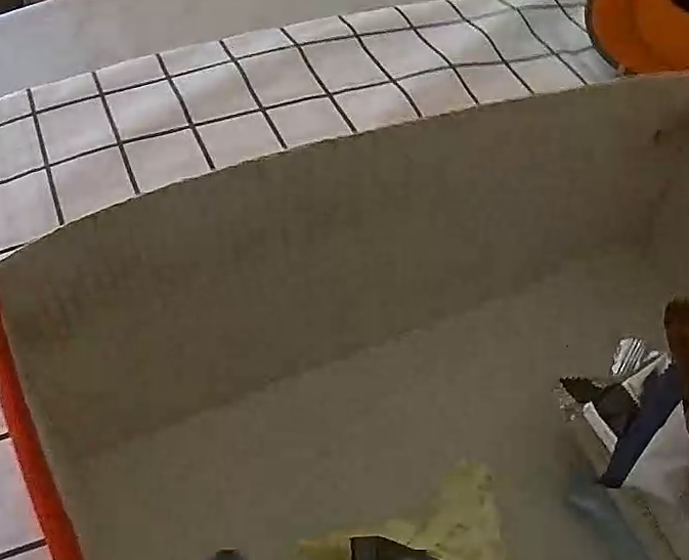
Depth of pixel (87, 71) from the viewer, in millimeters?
About 406 millimeters

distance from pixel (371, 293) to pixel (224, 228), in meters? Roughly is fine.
About 0.07 meters

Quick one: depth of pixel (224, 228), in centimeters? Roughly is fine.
About 22 centimeters

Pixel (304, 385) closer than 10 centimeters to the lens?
No

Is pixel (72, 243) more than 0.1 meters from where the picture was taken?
Yes

